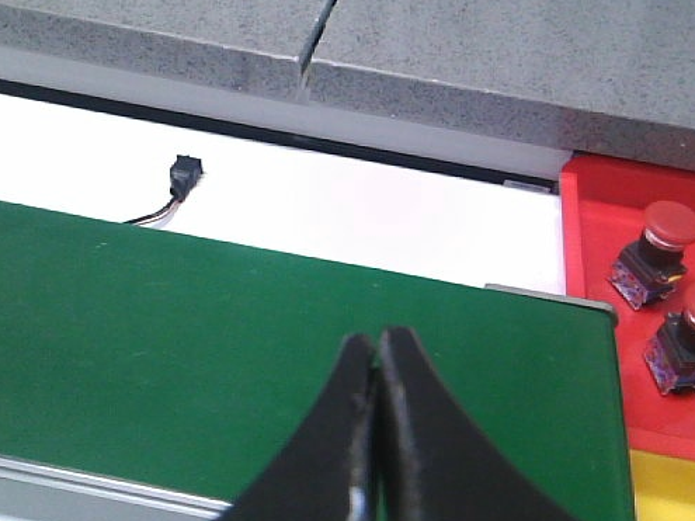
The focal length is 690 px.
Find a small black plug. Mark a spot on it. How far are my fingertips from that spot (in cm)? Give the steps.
Where the fingertips would meet: pixel (389, 387), depth ≈ 11.7 cm
Small black plug: pixel (187, 167), depth ≈ 54.9 cm
Forward = object depth − fingertip depth = 54.9 − 11.7 = 43.2 cm
Right of the fingertips ≈ -14.9 cm
Down from the fingertips ≈ -5.5 cm
Total distance = √(forward² + right² + down²) = √(43.2² + (-14.9)² + (-5.5)²) = 46.0 cm
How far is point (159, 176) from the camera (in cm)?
55.6
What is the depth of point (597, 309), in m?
0.41
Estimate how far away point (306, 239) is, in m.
0.52
